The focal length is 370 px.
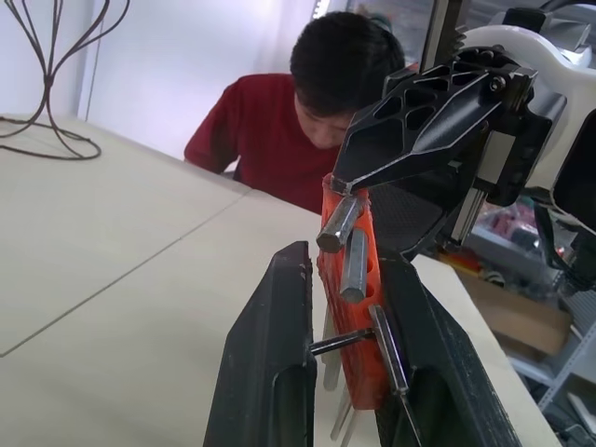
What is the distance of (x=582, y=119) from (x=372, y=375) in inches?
4.65

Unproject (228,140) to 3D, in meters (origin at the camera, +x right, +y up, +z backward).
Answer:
(-0.162, 0.206, -0.876)

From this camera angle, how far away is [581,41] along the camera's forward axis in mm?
143

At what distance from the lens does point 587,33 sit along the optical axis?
0.459 ft

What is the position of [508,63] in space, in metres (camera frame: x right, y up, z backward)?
(0.071, 0.055, -0.122)

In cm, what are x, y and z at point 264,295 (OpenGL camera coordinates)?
(-0.6, -1.3, -7.1)

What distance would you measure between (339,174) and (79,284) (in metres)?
0.260

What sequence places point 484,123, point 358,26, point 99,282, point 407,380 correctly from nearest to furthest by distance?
point 407,380 < point 484,123 < point 99,282 < point 358,26

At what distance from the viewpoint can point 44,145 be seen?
0.511 m

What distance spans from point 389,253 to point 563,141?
0.302ft

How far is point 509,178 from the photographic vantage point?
0.126 metres

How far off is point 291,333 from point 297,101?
2.068 feet

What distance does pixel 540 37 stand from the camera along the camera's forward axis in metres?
0.132

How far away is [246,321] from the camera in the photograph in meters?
0.068

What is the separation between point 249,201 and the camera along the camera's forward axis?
2.020 feet

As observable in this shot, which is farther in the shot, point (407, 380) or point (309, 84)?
point (309, 84)

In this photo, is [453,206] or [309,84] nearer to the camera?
[453,206]

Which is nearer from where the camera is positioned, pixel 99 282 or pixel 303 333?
pixel 303 333

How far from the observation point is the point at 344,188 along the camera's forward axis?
85 millimetres

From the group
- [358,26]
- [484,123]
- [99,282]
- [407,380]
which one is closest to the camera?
[407,380]

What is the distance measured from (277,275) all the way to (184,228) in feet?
1.222

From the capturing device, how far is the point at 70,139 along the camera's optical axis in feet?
1.883

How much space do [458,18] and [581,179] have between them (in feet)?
0.221
